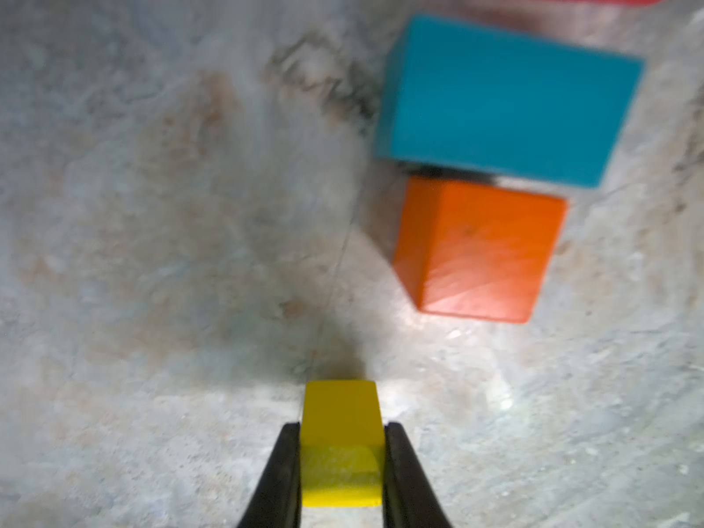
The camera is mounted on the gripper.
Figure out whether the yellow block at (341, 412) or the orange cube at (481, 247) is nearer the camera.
The orange cube
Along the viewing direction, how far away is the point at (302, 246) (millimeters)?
Roughly 94 millimeters
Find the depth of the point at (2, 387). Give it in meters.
Roughly 0.103 meters
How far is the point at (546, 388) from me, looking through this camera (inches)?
Roughly 4.7 inches
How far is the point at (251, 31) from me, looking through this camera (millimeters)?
Roughly 76 millimeters
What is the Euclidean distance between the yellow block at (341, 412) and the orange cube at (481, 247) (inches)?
Roughly 2.4 inches
